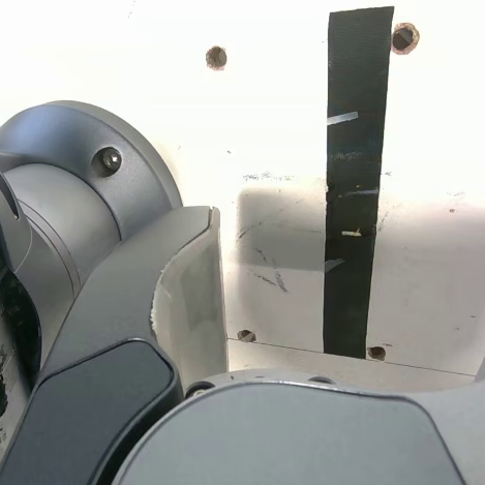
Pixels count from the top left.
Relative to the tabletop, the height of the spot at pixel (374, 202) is zero inches.
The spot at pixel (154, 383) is five inches above the tabletop.
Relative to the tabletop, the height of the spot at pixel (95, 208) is one inch.
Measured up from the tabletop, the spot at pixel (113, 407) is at five inches.
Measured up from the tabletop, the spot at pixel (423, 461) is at five inches.
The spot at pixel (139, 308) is four inches above the tabletop.
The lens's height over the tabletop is six inches.
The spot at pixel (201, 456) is five inches above the tabletop.
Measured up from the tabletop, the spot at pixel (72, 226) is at two inches.
